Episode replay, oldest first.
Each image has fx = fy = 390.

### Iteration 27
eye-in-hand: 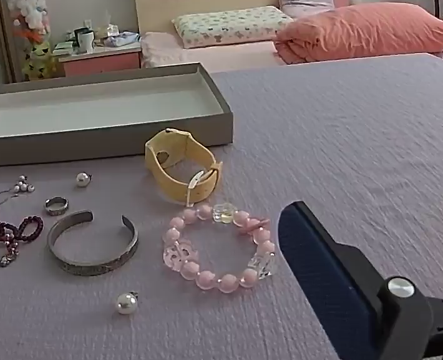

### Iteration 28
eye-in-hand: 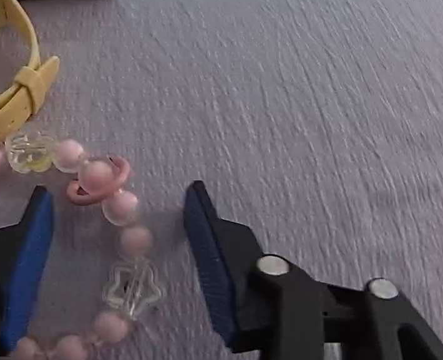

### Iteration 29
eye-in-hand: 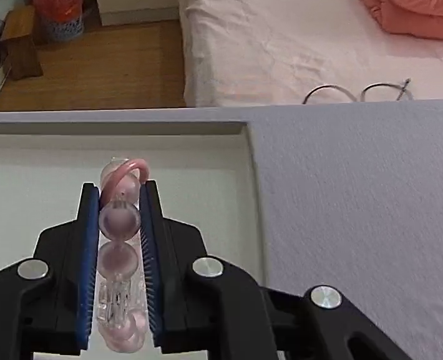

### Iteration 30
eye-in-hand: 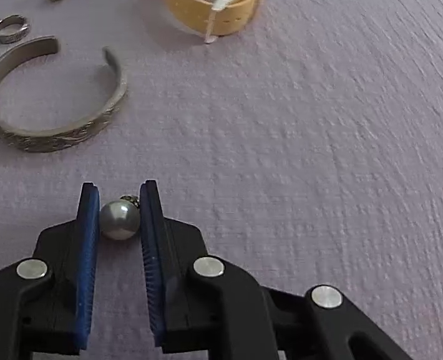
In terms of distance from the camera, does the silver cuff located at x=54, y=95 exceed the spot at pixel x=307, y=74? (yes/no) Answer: No
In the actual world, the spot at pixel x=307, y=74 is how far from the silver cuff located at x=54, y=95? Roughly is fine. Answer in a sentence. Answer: The real-world distance between the spot at pixel x=307, y=74 and the silver cuff located at x=54, y=95 is approximately 5 in.
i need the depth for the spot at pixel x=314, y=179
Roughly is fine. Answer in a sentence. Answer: The spot at pixel x=314, y=179 sits 6 in from the camera.
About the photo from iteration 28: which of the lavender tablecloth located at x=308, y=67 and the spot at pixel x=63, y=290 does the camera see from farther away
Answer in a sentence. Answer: Comparing the lavender tablecloth located at x=308, y=67 with the spot at pixel x=63, y=290, the object at greater depth is the lavender tablecloth located at x=308, y=67.
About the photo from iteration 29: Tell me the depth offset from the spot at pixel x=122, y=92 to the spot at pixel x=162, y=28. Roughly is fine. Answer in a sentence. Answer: Subtracting the depth of the spot at pixel x=122, y=92 from that of the spot at pixel x=162, y=28 gives 12 in.
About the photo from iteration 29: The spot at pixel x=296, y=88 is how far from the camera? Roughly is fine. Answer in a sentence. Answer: In camera coordinates, the spot at pixel x=296, y=88 has a depth of 35 in.
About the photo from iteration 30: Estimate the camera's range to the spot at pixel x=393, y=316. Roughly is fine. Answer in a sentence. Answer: The spot at pixel x=393, y=316 lies at roughly 5 in from the camera.
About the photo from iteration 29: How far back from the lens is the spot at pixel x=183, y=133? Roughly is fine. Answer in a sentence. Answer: The distance between the lens and the spot at pixel x=183, y=133 is 13 in.
